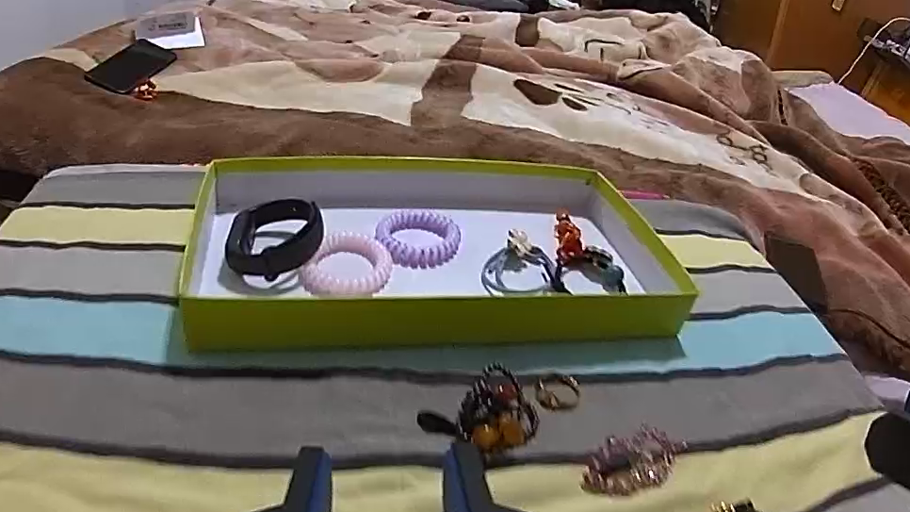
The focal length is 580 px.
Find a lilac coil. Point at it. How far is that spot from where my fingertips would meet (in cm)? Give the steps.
Where the fingertips would meet: pixel (383, 465), depth ~ 13.1 cm
Lilac coil: pixel (415, 256), depth ~ 33.3 cm
Ahead = object depth - fingertip depth = 33.3 - 13.1 = 20.2 cm
Right of the fingertips ~ 1.8 cm
Down from the fingertips ~ -6.8 cm
Total distance = sqrt(ahead**2 + right**2 + down**2) = sqrt(20.2**2 + 1.8**2 + (-6.8)**2) = 21.4 cm
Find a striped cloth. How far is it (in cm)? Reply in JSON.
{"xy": [49, 442], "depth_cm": 21.1}
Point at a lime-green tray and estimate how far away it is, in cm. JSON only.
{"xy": [221, 319], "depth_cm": 25.6}
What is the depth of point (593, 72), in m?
1.026
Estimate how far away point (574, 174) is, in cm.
40.3
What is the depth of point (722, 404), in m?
0.269
